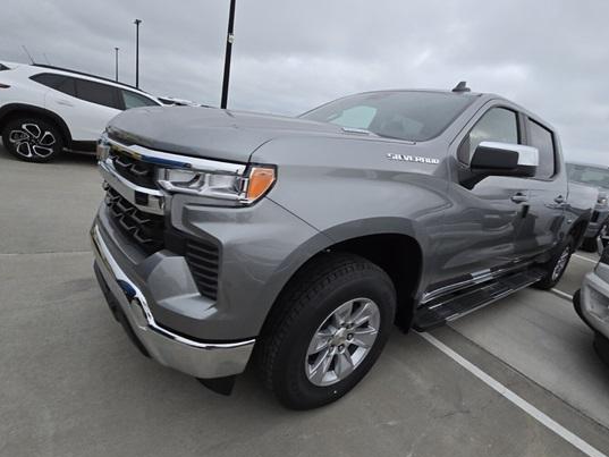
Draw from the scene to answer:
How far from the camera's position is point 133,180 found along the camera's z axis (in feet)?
5.36

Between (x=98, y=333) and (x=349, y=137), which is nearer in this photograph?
(x=349, y=137)

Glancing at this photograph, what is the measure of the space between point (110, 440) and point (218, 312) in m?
0.89

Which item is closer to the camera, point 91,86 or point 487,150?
point 487,150

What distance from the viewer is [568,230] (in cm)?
380

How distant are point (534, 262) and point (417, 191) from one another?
102 inches

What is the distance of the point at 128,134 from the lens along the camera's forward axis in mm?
1696

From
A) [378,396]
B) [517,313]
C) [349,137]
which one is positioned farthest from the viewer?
[517,313]

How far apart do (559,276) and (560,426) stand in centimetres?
286

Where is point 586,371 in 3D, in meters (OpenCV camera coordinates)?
(2.14, 1.08, 2.60)

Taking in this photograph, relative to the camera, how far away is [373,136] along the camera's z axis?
1.95 meters

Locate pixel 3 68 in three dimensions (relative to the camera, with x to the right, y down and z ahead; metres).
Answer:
(-5.17, -2.77, 6.39)

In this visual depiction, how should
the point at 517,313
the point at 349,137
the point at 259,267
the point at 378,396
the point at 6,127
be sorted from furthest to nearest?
the point at 6,127, the point at 517,313, the point at 378,396, the point at 349,137, the point at 259,267

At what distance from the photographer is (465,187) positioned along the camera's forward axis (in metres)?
2.16

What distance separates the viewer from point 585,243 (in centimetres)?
722

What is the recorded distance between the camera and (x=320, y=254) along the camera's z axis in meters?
1.77

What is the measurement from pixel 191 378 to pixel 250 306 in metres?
0.99

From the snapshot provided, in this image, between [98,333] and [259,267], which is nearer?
[259,267]

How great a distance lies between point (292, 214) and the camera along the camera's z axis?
147cm

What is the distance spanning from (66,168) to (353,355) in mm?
6895

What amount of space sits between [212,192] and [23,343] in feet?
5.82

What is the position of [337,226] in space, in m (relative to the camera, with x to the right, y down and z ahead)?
(0.15, -0.01, 1.58)

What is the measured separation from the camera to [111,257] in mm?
1734
